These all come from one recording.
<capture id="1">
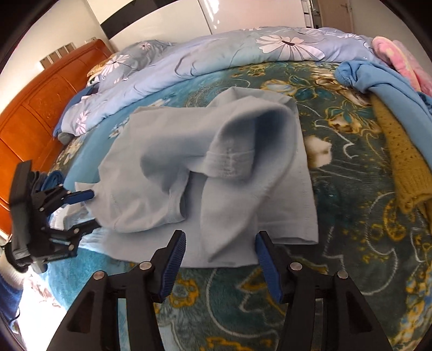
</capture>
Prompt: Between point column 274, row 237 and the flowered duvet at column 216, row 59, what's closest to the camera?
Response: Point column 274, row 237 sits closer.

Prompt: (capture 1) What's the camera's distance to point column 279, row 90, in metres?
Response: 0.259 meters from the camera.

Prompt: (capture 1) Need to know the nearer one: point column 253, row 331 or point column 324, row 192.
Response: The closer one is point column 253, row 331.

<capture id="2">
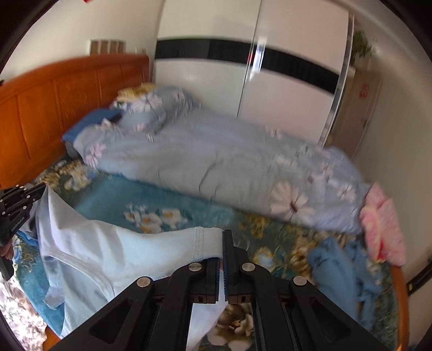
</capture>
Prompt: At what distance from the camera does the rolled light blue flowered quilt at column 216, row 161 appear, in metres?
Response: Roughly 0.717 meters from the viewpoint.

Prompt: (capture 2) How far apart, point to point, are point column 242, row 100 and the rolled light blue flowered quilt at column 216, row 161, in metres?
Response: I get 1.191 meters.

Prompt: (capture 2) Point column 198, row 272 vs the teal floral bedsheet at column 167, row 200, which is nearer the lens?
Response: Closer: point column 198, row 272

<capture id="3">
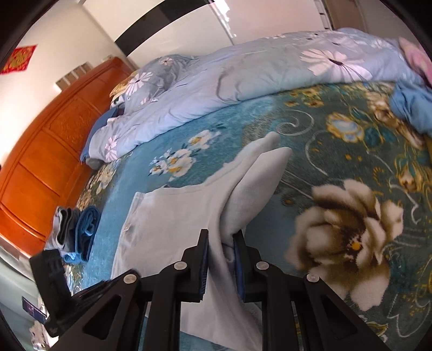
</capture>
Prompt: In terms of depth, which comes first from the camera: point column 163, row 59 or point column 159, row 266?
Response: I'd say point column 159, row 266.

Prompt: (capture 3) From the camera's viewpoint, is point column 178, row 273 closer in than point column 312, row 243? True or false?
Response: True

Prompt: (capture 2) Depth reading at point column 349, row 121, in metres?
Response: Approximately 2.267 meters.

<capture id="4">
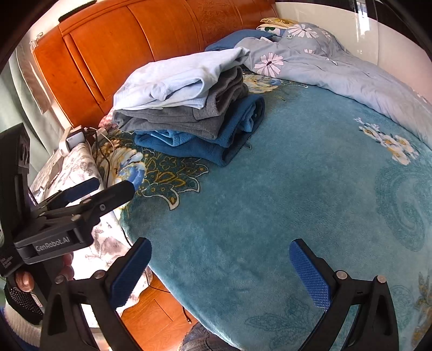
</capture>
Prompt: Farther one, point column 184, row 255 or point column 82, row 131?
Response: It would be point column 82, row 131.

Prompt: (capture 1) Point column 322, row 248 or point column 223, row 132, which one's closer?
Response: Closer: point column 223, row 132

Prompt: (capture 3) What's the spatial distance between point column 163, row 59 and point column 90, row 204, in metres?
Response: Straight line: 1.226 meters.

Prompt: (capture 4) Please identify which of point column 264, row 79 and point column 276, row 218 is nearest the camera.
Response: Point column 276, row 218 is nearer.

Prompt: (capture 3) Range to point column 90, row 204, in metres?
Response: Estimated at 0.600 meters.

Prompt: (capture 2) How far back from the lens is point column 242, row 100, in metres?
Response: Maybe 1.542 meters.

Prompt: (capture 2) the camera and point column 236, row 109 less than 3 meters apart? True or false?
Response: True

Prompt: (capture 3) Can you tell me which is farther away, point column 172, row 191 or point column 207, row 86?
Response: Point column 207, row 86 is further.

